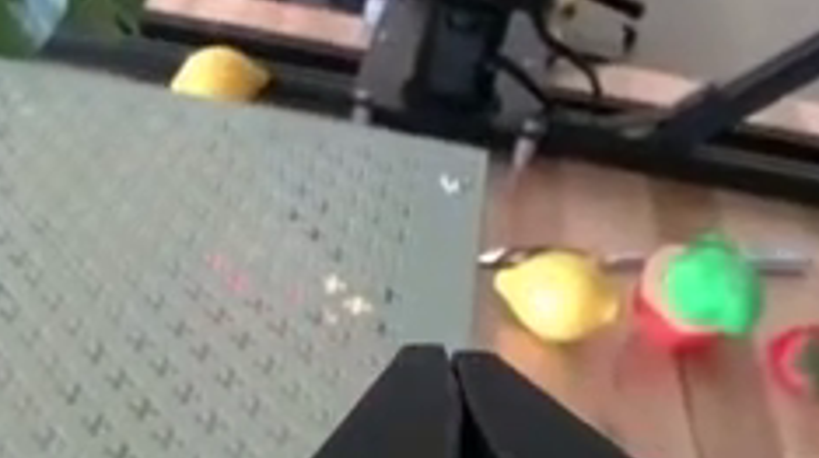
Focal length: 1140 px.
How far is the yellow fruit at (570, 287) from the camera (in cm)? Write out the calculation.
Actual size ≈ 4.8 cm
Edges: (516, 319), (601, 270)
Size in the image = √((601 - 516)² + (319 - 270)²) = 98 px
Depth = focal length · actual size / size in the image = 1140 · 4.8 / 98 = 55.8 cm
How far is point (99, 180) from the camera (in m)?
0.34
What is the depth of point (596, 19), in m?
3.22
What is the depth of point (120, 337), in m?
0.27
